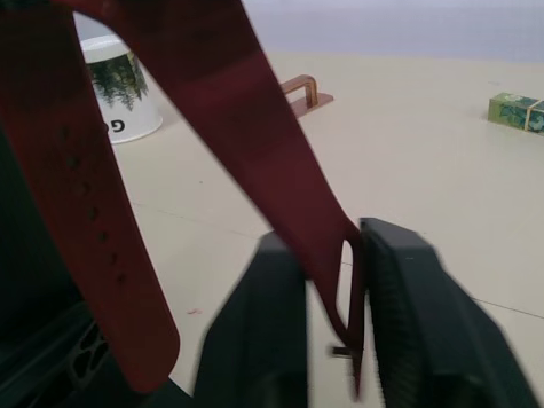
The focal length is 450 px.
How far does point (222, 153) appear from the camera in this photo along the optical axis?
0.213 feet

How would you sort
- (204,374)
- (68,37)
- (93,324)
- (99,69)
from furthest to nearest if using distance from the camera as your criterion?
(99,69) → (93,324) → (68,37) → (204,374)

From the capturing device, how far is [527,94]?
43.2 cm

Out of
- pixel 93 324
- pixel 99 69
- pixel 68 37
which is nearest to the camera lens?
pixel 68 37

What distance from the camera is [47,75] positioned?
0.271ft

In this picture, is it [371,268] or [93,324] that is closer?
[371,268]

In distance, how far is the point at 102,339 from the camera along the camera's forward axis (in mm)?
132

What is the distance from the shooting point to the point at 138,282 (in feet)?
0.372

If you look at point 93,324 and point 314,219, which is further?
point 93,324

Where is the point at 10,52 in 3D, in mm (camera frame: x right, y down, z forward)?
(-45, -26, 77)

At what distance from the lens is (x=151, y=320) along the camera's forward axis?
12.1 centimetres

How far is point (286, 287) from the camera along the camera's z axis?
6.9cm

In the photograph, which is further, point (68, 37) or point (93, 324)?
point (93, 324)

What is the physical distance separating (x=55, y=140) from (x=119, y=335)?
51 millimetres

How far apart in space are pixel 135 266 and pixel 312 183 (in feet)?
0.190

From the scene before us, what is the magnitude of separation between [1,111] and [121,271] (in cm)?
4.5

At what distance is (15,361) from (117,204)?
0.170 feet

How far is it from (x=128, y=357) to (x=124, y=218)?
1.50 inches

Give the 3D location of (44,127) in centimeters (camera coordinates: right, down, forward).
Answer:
(-4.3, -1.4, 8.5)

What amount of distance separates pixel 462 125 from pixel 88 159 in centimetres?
36.9

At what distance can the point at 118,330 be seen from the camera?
112 millimetres

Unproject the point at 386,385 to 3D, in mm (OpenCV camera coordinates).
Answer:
(18, 28, 70)

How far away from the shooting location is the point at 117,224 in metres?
0.104
